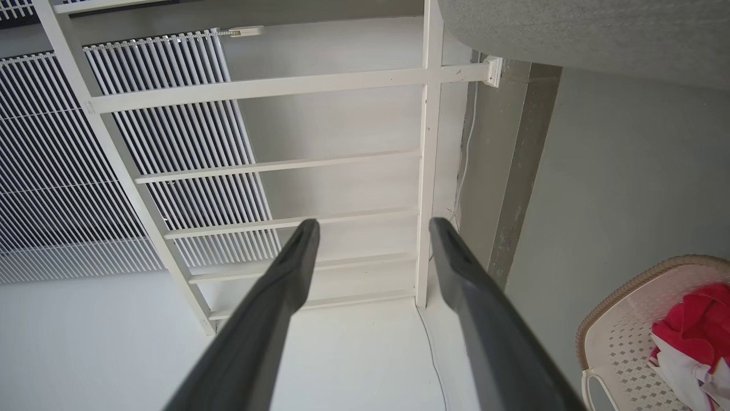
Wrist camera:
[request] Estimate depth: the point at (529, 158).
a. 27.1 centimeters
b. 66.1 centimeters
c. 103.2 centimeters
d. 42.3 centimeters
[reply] b.
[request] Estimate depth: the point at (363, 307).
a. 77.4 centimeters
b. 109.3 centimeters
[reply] b.
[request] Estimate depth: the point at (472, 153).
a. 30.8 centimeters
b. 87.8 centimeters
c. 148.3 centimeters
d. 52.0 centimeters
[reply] b.
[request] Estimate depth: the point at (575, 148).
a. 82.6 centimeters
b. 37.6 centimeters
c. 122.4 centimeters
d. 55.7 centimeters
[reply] d.
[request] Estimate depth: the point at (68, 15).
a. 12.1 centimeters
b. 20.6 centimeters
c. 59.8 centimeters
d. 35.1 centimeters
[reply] c.
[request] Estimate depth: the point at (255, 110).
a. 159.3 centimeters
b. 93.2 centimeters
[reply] b.
